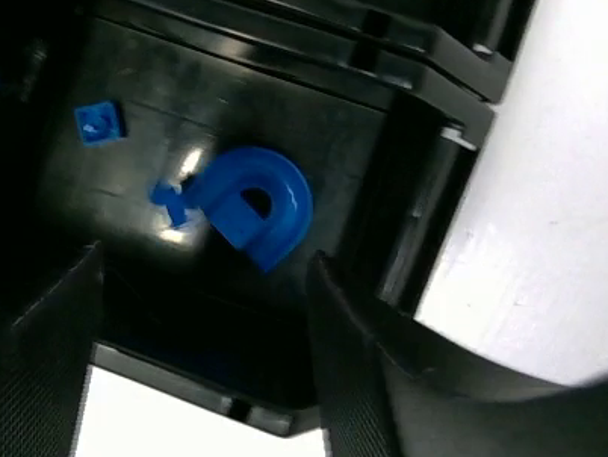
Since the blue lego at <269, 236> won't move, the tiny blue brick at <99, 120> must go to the right in the image to meet it.
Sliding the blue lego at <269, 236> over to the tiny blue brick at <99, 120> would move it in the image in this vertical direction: up.
